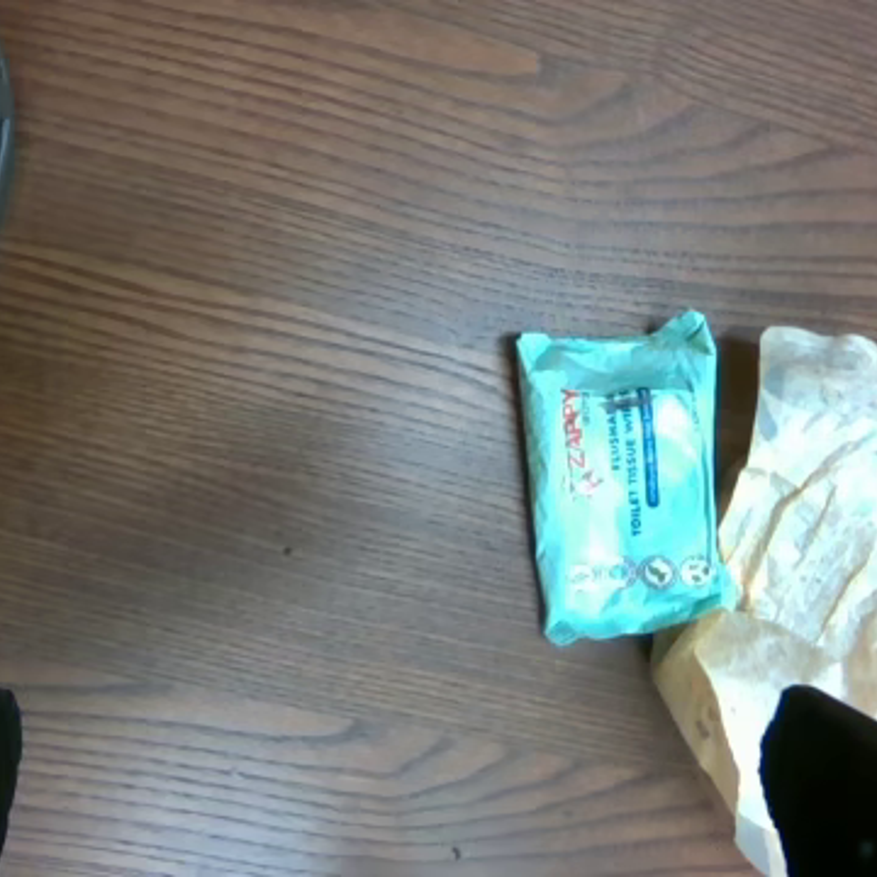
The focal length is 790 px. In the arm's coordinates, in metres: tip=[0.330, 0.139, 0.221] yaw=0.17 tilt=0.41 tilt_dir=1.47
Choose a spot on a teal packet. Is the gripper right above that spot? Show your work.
Teal packet: at (615, 393)
Where the gripper would land: (316, 486)
Error right in the picture ≈ 0.114 m
Error up in the picture ≈ 0.039 m
Picture right, in the arm's axes = (cos(yaw), sin(yaw)) = (cos(0.17), sin(0.17)) = (0.986, 0.169)
Picture up, in the arm's axes = (-sin(yaw), cos(yaw)) = (-0.169, 0.986)
Move = error right × picture right + error up × picture up = 0.114 × (0.986, 0.169) + 0.039 × (-0.169, 0.986) = (0.106, 0.058) m
Target = tip + move = (0.330, 0.139) + (0.106, 0.058) = (0.436, 0.197) m
Distance to move = √(0.106² + 0.058²) = 0.121 m
Lined up (within 0.02 m)? 0.121 ≥ 0.02, so no
